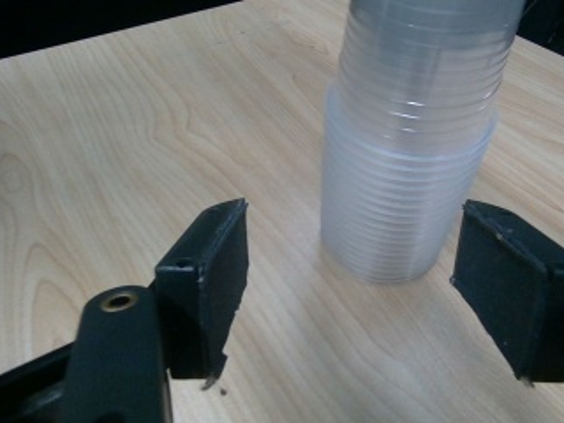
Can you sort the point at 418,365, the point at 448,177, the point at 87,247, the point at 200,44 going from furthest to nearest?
the point at 200,44 → the point at 87,247 → the point at 418,365 → the point at 448,177

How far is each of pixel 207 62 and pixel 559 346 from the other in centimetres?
36.2

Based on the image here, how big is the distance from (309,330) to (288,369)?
2.1 cm

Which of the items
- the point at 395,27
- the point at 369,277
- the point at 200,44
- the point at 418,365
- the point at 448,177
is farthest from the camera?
the point at 200,44

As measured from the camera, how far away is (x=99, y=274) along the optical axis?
0.22 metres

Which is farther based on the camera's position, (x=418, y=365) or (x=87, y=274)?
(x=87, y=274)

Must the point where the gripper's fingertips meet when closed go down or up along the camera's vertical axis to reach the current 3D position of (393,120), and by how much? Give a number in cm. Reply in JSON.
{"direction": "up", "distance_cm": 4.0}

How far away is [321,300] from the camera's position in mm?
198

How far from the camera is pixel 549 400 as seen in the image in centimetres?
15.9

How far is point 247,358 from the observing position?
181 mm

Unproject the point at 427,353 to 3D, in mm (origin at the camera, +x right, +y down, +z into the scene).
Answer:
(69, 68, 176)

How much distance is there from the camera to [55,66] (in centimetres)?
36.8

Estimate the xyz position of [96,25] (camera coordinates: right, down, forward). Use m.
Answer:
(-0.224, -0.225, 0.480)

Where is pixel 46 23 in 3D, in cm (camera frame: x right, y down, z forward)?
(-27.2, -21.8, 46.6)

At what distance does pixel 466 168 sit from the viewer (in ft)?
0.47

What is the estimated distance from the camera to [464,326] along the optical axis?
18.4 cm

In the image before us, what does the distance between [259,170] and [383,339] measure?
139 mm

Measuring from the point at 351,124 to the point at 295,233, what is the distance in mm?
96

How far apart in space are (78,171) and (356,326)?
0.694 feet

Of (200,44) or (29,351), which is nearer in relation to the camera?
(29,351)

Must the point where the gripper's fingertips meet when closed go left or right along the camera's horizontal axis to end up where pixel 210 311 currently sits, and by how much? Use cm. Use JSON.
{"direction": "left", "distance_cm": 3.2}

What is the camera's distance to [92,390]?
5.2cm

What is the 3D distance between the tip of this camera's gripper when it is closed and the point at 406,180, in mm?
46

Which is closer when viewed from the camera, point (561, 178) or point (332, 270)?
point (332, 270)

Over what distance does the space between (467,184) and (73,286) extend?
0.667 feet

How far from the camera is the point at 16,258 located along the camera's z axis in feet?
0.74

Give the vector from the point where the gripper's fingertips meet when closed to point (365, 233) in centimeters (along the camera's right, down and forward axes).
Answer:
(2.0, 0.2, 6.1)
